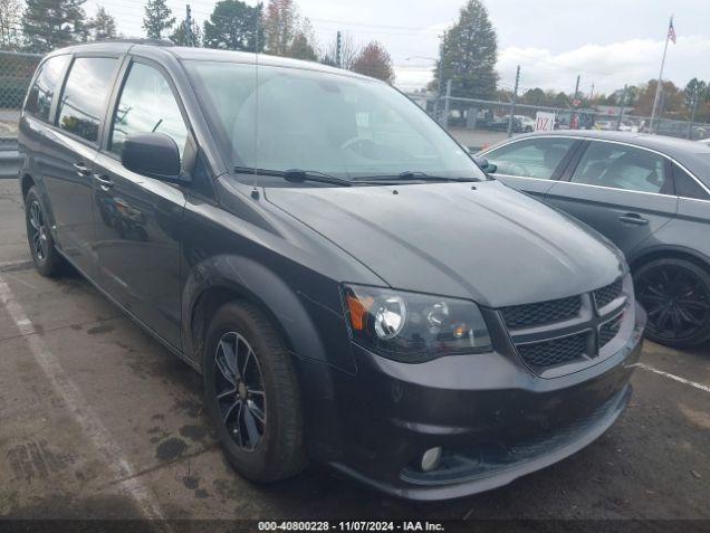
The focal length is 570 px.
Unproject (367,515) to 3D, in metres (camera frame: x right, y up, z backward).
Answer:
(0.05, -1.04, -2.36)

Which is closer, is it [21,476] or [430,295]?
[430,295]

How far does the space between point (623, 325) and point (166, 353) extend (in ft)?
8.98

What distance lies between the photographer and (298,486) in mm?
2503

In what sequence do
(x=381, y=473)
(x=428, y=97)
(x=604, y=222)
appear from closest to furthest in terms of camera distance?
(x=381, y=473) → (x=604, y=222) → (x=428, y=97)

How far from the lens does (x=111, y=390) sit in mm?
3227

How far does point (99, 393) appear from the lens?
3.19 metres

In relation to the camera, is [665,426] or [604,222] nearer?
[665,426]

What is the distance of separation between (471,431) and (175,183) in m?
1.80

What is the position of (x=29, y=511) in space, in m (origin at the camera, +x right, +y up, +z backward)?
(-1.32, -0.99, -2.29)

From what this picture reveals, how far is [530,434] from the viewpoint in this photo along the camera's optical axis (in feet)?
6.94

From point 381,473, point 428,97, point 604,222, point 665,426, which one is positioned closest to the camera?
point 381,473

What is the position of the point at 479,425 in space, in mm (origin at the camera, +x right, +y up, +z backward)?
(436, -555, -1980)

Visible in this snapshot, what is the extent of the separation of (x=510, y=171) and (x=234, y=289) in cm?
393

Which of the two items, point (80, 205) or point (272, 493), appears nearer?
point (272, 493)

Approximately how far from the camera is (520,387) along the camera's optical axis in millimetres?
2010

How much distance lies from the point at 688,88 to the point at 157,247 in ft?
197

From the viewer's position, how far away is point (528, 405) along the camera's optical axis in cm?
204

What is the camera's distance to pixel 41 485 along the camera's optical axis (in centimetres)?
244

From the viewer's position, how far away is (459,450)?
208 centimetres

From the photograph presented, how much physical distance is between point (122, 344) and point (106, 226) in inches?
33.5

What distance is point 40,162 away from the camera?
448cm

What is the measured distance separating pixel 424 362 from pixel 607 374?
0.88 meters
